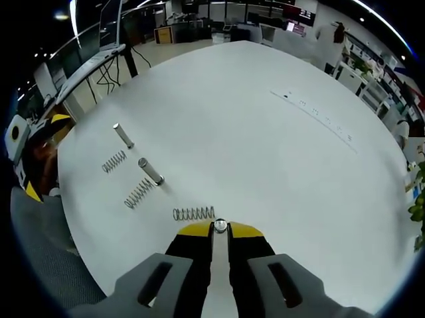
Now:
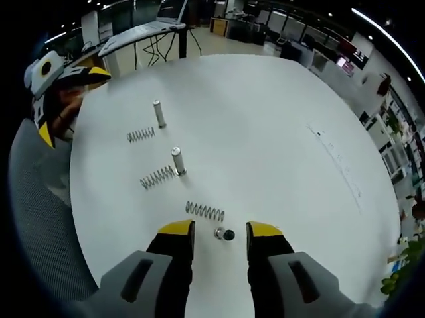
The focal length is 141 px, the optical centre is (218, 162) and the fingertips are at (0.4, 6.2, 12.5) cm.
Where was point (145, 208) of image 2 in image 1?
[137, 227]
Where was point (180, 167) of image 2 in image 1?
[156, 177]
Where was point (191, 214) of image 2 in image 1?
[181, 220]
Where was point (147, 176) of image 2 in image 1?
[129, 196]
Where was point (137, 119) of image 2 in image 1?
[107, 148]
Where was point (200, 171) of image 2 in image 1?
[177, 175]
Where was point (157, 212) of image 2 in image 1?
[149, 227]
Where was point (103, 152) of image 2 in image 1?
[88, 190]
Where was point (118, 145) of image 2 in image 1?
[98, 179]
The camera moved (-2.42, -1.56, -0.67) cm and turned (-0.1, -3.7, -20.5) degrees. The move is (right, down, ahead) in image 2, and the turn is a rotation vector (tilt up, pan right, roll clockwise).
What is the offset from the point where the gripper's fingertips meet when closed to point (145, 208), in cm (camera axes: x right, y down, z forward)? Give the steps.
Match in image 1: (137, 227)
Lens distortion: too large to triangulate
Depth by eye ≈ 17.3 cm
Right of the camera ≈ -10.4 cm
Down from the camera ≈ 6.6 cm
From the fingertips = (right, down, depth) - fingertips = (-10.4, 6.6, 17.3) - (0.4, 6.2, 12.5) = (-10.8, 0.4, 4.8) cm
Between the fingers? no
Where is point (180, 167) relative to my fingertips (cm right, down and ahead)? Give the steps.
Match in image 1: (156, 177)
Lens distortion: too large to triangulate
Depth by eye ≈ 18.9 cm
Right of the camera = (x - centre x) · depth / focal length = (180 - 218) · 18.9 / 141 = -5.1 cm
Down from the camera = (y - centre y) · depth / focal length = (167 - 162) · 18.9 / 141 = 0.7 cm
From the fingertips = (right, down, depth) - fingertips = (-5.1, 0.7, 18.9) - (0.4, 6.2, 12.5) = (-5.5, -5.5, 6.4) cm
Between the fingers? no
